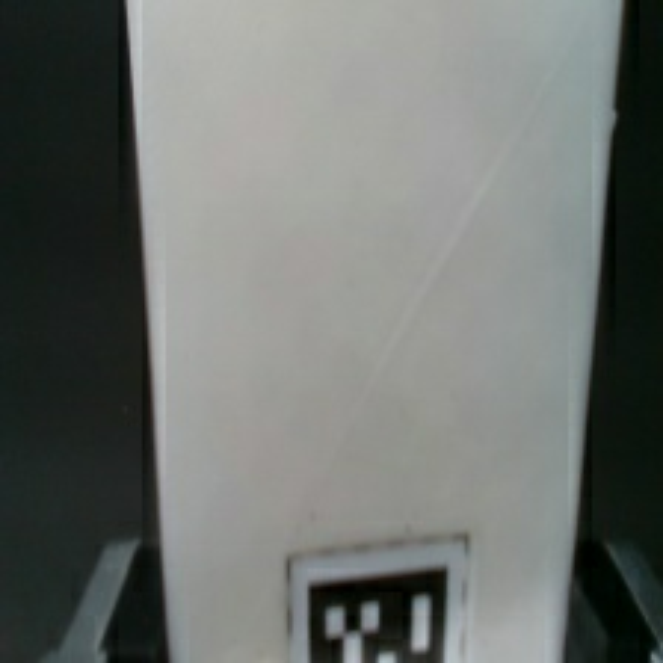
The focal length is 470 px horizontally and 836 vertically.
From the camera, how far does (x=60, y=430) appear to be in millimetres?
240

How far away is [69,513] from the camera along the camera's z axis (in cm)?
24.7

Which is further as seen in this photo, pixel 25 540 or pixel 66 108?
pixel 25 540

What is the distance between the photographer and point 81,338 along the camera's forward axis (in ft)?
0.760

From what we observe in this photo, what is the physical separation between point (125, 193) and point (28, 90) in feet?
0.161

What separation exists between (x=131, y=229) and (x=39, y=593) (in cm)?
12.9

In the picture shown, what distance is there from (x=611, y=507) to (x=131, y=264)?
0.258m

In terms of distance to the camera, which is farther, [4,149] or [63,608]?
[63,608]

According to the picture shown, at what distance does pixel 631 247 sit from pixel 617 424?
0.053m

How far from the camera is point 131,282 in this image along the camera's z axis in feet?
0.748

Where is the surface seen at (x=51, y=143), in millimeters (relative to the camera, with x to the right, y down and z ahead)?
(-131, -48, 217)

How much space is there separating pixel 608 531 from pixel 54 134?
30.1 centimetres

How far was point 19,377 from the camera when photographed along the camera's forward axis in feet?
0.772

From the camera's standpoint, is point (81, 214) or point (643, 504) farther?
point (643, 504)

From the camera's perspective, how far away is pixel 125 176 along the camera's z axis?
0.721 feet

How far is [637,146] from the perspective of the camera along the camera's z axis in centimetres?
22.3

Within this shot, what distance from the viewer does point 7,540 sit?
0.250 meters

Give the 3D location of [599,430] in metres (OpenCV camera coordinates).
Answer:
(0.137, 0.031, 0.245)

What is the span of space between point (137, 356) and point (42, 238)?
0.053 meters

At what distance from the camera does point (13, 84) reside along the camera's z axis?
0.698 feet

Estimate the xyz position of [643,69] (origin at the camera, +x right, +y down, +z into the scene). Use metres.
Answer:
(0.143, -0.067, 0.218)
